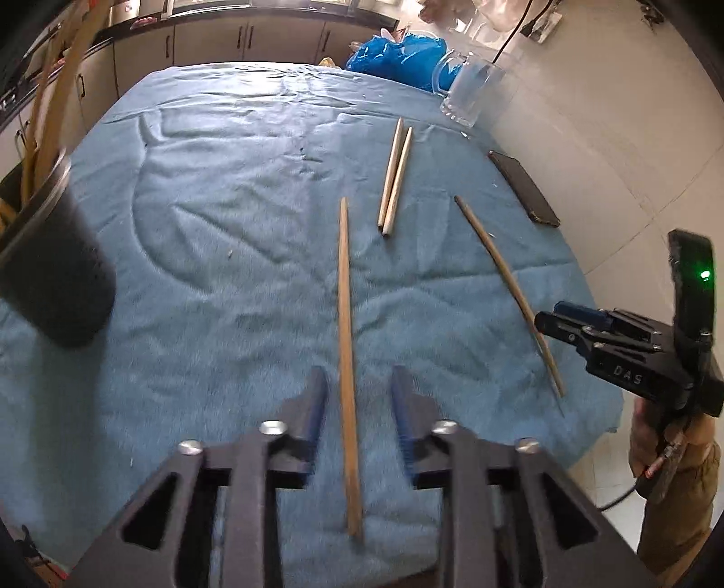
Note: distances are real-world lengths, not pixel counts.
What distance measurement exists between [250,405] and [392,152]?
0.933ft

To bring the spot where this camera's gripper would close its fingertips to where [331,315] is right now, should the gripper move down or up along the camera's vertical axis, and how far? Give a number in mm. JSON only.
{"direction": "up", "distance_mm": 27}

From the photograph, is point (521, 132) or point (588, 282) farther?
point (521, 132)

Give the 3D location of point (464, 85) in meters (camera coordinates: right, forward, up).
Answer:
(0.196, 0.372, 0.404)

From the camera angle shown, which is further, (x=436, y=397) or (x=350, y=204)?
(x=350, y=204)

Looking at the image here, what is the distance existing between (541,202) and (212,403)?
48.5cm

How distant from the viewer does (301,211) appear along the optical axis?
0.204 m

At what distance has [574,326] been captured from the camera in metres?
0.163

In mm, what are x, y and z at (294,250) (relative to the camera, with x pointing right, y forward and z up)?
(-45, 186, 36)

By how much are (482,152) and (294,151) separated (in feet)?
1.061

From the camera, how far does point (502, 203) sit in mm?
316

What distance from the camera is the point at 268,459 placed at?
6.4 cm

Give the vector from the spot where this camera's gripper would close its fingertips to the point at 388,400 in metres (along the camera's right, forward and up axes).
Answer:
(0.018, 0.026, -0.023)

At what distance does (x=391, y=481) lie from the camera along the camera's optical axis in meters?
0.132

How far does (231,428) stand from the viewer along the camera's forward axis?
0.405 feet

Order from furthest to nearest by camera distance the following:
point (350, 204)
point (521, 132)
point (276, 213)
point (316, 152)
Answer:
point (521, 132)
point (316, 152)
point (350, 204)
point (276, 213)

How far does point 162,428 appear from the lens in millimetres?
109

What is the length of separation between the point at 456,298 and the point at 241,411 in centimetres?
17.2

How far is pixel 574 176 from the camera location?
385mm

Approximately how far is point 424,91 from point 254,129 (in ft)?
1.447

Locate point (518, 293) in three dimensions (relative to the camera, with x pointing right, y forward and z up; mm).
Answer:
(151, 234, 9)

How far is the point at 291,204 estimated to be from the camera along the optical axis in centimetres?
20.5

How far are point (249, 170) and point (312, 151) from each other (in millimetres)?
70

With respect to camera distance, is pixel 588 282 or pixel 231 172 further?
pixel 588 282

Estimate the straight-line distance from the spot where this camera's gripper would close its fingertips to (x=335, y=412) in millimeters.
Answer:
32

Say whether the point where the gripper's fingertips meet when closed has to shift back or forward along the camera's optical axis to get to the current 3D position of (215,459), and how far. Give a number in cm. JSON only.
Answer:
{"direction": "back", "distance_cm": 6.9}

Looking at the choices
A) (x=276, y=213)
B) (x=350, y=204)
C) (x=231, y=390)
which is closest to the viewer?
(x=231, y=390)
